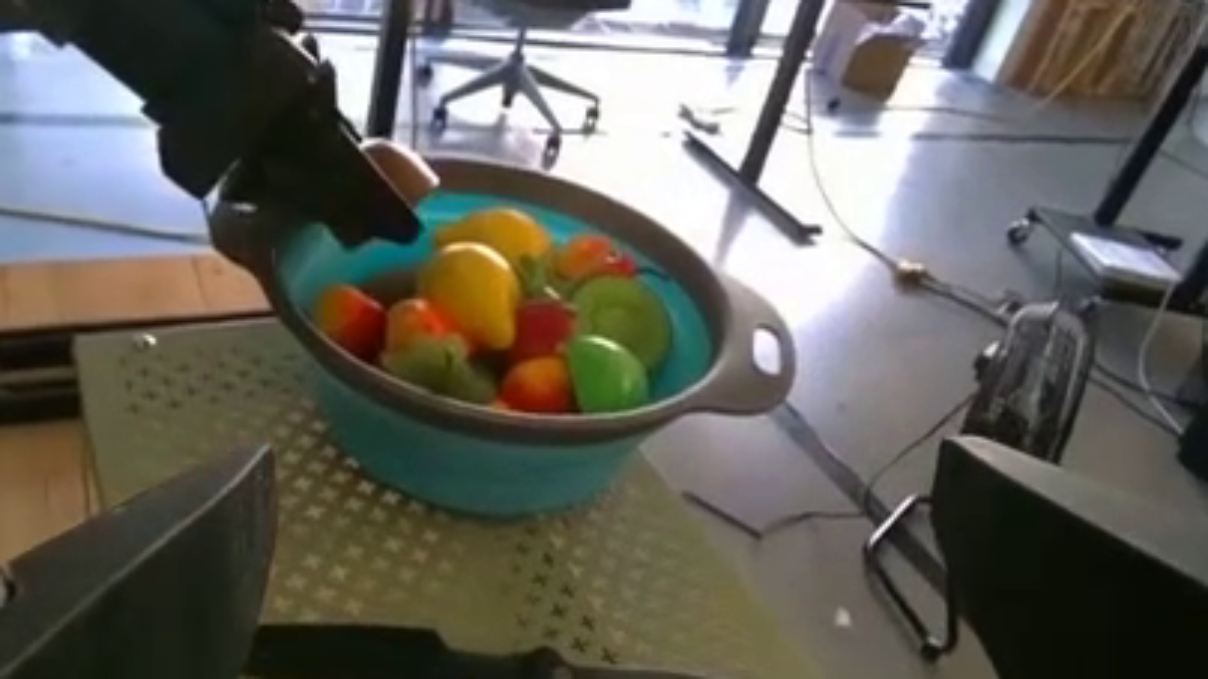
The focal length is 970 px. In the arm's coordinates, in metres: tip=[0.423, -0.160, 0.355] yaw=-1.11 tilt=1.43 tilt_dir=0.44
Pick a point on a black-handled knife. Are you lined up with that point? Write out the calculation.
Black-handled knife: pixel (390, 662)
Spot straight below the gripper: below the image
Gap right in the image ≈ -0.024 m
Gap up in the image ≈ 0.138 m
Image right, in the arm's axes = (cos(yaw), sin(yaw)) = (cos(-1.11), sin(-1.11)) = (0.445, -0.896)
Image up, in the arm's axes = (-sin(yaw), cos(yaw)) = (0.896, 0.445)
Move = gap right * image right + gap up * image up = -0.024 * (0.445, -0.896) + 0.138 * (0.896, 0.445) = (0.113, 0.083) m
Target = tip + move = (0.423, -0.160) + (0.113, 0.083) = (0.536, -0.077) m
Length of the move = sqrt(0.113^2 + 0.083^2) = 0.140 m
Lined up (within 0.02 m)? 0.140 >= 0.02, so no
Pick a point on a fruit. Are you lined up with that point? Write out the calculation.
Fruit: pixel (623, 312)
Spot straight below the gripper: below the image
Gap right in the image ≈ 0.052 m
Gap up in the image ≈ 0.290 m
Image right, in the arm's axes = (cos(yaw), sin(yaw)) = (cos(-1.11), sin(-1.11)) = (0.445, -0.896)
Image up, in the arm's axes = (-sin(yaw), cos(yaw)) = (0.896, 0.445)
Move = gap right * image right + gap up * image up = 0.052 * (0.445, -0.896) + 0.290 * (0.896, 0.445) = (0.283, 0.082) m
Target = tip + move = (0.423, -0.160) + (0.283, 0.082) = (0.706, -0.078) m
Length of the move = sqrt(0.283^2 + 0.082^2) = 0.295 m
Lined up (within 0.02 m)? 0.295 >= 0.02, so no
